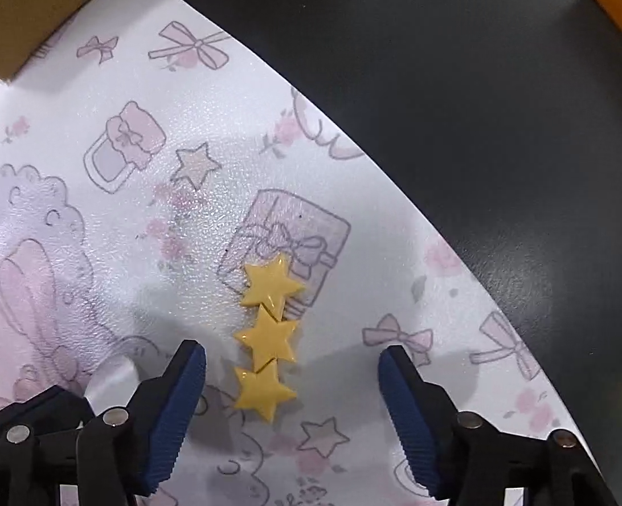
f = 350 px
From where this photo was taken, how far away is the white printed mat at (32, 172)?
A: 5.0 inches
B: 3.2 inches
-> A: 5.0 inches
From where this photo was taken, how far away is the spot at pixel (553, 303)?
A: 2.4 inches
B: 5.1 inches
-> B: 5.1 inches
From where this photo was taken, how far away is the dark tabletop at (487, 98)?
A: 5.2 inches
B: 1.9 inches
C: 8.5 inches
D: 3.2 inches
-> A: 5.2 inches
